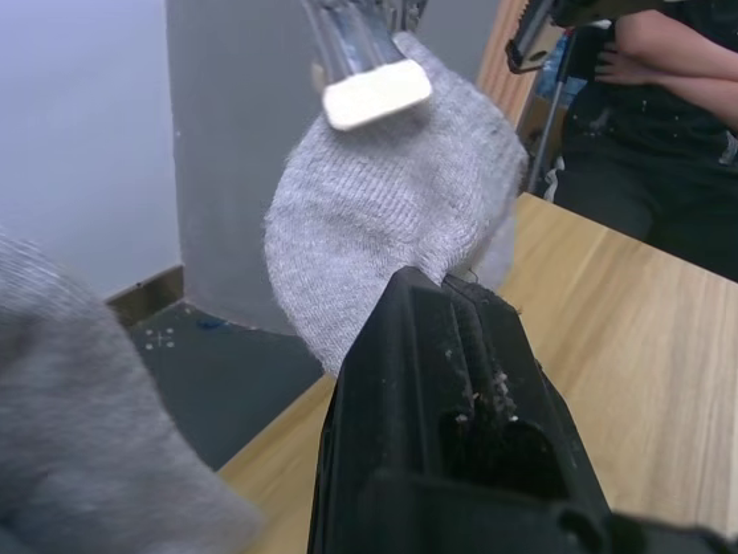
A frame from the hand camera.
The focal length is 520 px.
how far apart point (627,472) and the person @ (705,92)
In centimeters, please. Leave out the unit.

91.4

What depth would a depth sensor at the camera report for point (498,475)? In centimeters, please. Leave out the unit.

6.1

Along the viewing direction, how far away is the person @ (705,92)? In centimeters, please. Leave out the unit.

92.6

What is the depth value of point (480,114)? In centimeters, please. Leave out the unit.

10.9

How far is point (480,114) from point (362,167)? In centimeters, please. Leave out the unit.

2.9

